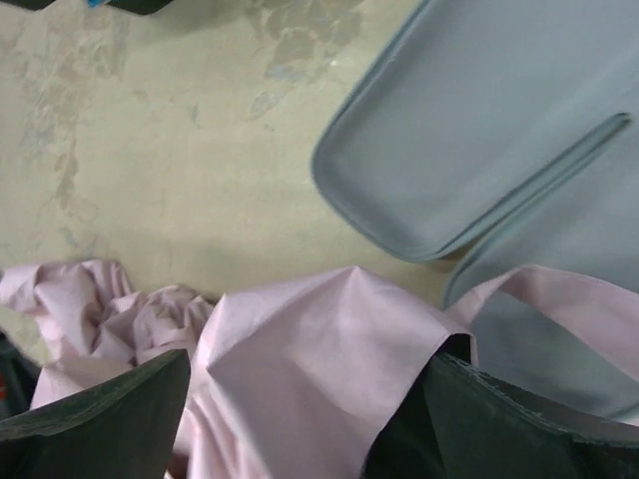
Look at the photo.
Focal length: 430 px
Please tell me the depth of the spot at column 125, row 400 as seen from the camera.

Looking through the camera, the spot at column 125, row 400 is about 9.1 centimetres away.

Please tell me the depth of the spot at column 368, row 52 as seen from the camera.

Looking through the camera, the spot at column 368, row 52 is about 23.3 centimetres away.

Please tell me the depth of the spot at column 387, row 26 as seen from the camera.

Looking through the camera, the spot at column 387, row 26 is about 22.6 centimetres away.

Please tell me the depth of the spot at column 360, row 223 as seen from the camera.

Looking through the camera, the spot at column 360, row 223 is about 21.2 centimetres away.

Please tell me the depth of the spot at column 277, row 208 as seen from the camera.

Looking through the camera, the spot at column 277, row 208 is about 27.6 centimetres away.

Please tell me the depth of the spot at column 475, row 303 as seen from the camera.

Looking through the camera, the spot at column 475, row 303 is about 16.6 centimetres away.

